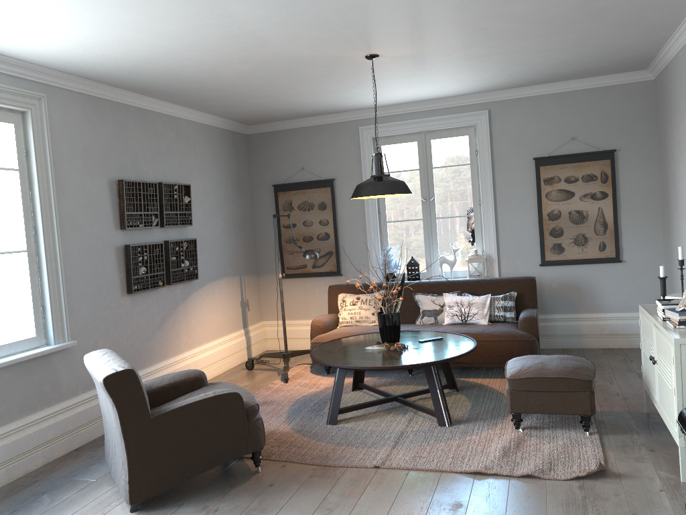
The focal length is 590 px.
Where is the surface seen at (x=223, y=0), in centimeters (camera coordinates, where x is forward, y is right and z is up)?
(324, -65, 138)

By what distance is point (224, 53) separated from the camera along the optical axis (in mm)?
4210

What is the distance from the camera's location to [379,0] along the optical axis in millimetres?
3414

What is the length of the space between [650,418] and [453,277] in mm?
2859

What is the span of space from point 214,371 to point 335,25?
12.5ft

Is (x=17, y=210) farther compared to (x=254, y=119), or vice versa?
(x=254, y=119)

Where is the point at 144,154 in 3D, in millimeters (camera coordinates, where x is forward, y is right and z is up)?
(5331, -1782, 888)

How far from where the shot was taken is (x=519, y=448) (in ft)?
12.0

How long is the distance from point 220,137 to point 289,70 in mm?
2077

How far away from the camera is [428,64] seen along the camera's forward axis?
16.2 feet

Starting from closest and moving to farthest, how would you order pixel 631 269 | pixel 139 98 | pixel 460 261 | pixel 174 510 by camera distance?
pixel 174 510, pixel 139 98, pixel 631 269, pixel 460 261

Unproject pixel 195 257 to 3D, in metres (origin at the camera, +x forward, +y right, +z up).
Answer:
(5.92, -1.47, -0.04)

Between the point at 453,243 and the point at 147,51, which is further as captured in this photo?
the point at 453,243

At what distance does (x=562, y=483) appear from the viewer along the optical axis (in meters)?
3.19

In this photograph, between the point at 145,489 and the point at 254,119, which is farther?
the point at 254,119

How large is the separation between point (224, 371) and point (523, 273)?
11.0 ft

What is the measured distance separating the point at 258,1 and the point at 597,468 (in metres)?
3.15

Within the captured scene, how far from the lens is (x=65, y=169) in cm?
444

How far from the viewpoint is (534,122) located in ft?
20.3

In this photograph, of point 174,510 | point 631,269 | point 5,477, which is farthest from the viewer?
point 631,269

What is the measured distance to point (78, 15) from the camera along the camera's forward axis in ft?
10.8

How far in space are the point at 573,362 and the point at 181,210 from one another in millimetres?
3731

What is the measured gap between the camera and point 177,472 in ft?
10.9
